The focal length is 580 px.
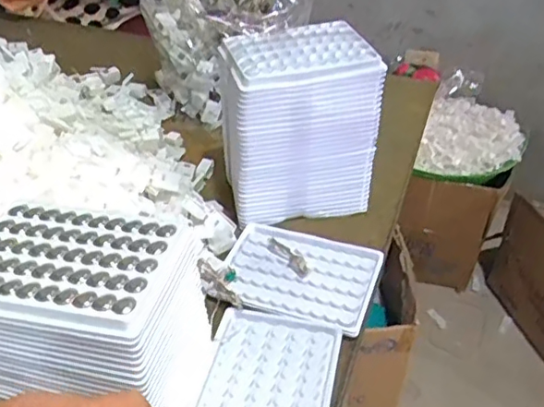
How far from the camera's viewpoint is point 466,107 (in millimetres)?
1433

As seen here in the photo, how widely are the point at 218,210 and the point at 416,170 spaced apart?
2.745ft

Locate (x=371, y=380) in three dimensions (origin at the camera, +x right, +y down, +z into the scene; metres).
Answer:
(0.181, 0.321, 1.055)

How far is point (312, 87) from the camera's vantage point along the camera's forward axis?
0.491 metres

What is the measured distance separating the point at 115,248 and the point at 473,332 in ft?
3.832

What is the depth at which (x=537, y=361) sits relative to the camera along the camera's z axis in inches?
50.31

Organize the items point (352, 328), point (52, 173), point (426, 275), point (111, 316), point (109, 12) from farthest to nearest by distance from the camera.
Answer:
point (426, 275) > point (109, 12) > point (52, 173) > point (352, 328) > point (111, 316)

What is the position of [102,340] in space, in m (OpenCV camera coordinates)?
(-0.093, 0.075, 0.319)

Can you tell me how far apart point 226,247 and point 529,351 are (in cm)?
102.6

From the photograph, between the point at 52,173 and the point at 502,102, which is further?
the point at 502,102

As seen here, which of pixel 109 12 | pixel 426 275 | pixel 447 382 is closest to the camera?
pixel 109 12

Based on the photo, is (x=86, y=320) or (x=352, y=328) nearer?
(x=86, y=320)

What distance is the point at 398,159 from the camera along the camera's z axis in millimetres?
650

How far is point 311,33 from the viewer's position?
1.744 ft

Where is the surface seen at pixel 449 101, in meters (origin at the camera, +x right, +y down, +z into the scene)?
(0.447, -0.256, 1.463)

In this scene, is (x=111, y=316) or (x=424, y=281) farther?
(x=424, y=281)

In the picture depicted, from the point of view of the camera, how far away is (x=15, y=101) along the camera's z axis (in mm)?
585

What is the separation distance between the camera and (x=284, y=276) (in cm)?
50.0

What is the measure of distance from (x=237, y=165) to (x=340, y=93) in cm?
11.2

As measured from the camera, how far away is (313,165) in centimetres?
53.7

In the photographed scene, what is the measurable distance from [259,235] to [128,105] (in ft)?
0.962

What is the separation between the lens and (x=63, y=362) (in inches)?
13.37

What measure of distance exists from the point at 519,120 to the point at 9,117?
116.6cm
